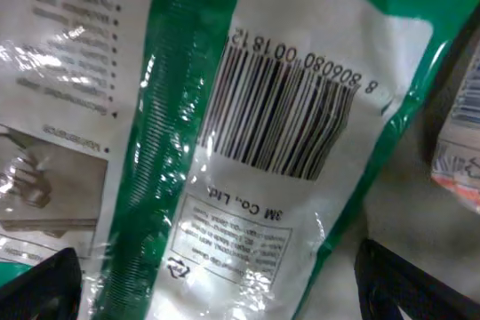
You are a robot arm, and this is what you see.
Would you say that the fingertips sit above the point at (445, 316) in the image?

Yes.

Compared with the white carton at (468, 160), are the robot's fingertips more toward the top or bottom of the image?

Bottom.

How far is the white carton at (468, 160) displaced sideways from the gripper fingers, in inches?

2.5 in right.

